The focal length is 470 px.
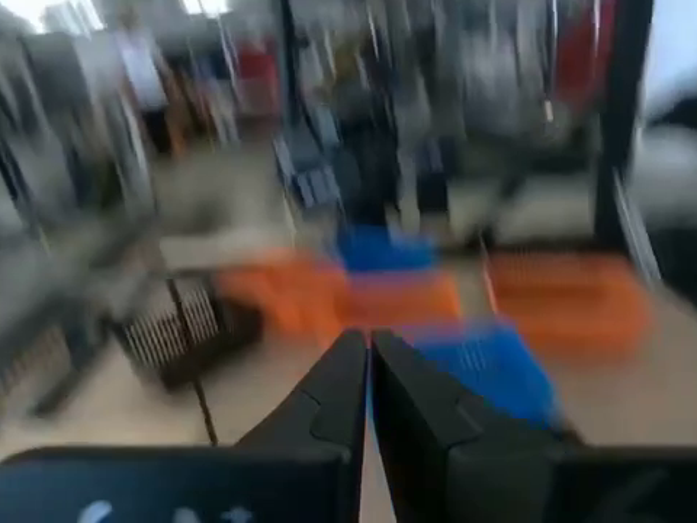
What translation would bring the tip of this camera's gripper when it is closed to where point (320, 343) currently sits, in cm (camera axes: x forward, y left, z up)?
(38.0, 3.5, -6.5)

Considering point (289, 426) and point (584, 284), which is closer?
point (289, 426)

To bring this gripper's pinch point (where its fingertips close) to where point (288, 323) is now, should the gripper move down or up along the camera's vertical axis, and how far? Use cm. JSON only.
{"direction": "down", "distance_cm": 5.2}

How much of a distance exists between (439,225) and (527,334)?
26.8 centimetres

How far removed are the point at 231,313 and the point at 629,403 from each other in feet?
1.311

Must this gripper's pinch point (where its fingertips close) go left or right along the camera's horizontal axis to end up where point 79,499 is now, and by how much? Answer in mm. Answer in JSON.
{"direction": "left", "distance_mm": 25}

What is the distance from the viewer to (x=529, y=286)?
1.774 ft

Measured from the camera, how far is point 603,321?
47.3cm

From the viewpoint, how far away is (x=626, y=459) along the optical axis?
3.6 centimetres

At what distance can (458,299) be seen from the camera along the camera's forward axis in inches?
20.93

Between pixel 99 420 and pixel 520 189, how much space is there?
667mm

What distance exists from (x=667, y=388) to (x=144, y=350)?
19.37 inches

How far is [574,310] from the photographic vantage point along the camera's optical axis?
495 mm

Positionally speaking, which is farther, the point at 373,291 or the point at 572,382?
the point at 373,291

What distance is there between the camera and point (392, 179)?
76.7 centimetres

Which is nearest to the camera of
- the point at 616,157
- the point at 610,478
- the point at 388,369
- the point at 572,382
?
the point at 610,478

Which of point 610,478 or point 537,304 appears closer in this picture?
point 610,478

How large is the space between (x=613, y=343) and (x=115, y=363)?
1.627 ft

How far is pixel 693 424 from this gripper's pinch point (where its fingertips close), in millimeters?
374

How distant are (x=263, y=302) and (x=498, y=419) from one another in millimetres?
515

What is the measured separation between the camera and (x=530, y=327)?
477 millimetres

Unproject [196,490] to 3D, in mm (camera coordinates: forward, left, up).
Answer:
(35, 12, -17)

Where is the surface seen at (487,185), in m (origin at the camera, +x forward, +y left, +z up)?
(0.786, -0.227, 0.125)

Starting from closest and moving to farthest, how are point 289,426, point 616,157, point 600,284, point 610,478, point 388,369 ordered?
point 610,478, point 289,426, point 388,369, point 600,284, point 616,157

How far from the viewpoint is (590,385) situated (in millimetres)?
406

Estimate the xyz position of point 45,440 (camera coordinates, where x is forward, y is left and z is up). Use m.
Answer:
(0.395, 0.266, -0.158)

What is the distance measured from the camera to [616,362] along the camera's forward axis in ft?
1.403
